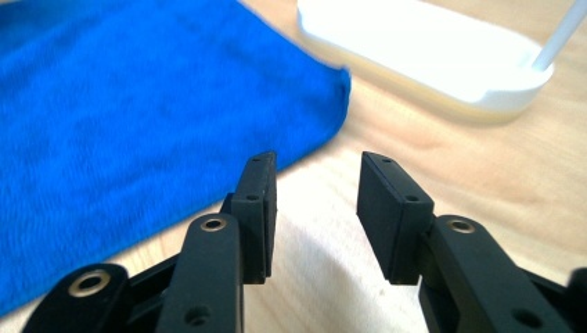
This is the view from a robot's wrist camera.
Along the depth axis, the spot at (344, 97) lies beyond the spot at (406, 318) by 6.7 cm.
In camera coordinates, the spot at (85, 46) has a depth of 23.6 cm.
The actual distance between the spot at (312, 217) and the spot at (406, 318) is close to 5.6 cm.
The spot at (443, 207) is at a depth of 14.3 cm.
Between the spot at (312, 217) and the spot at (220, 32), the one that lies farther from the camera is the spot at (220, 32).
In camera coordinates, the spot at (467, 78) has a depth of 16.9 cm.
